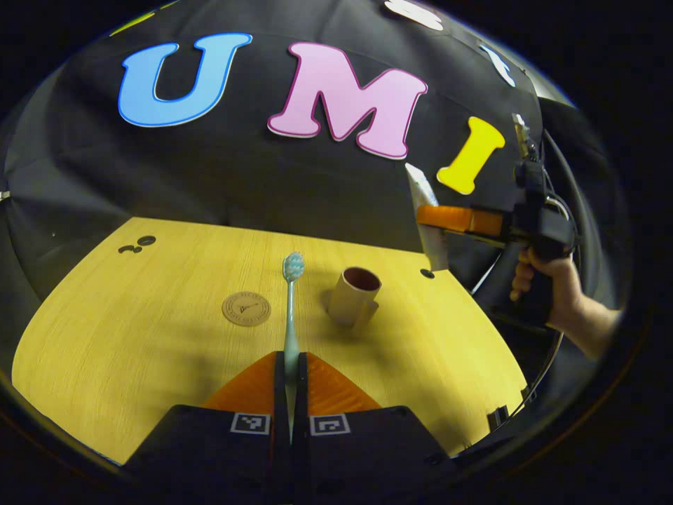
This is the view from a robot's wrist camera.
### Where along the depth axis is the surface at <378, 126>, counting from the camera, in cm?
45.9 cm.

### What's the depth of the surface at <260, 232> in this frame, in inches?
25.2 in.

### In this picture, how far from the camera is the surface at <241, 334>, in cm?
32.7 cm.

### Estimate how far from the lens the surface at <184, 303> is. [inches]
13.2 in.

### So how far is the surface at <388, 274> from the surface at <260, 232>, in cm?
39.3 cm.

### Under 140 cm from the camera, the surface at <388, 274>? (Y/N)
Y.

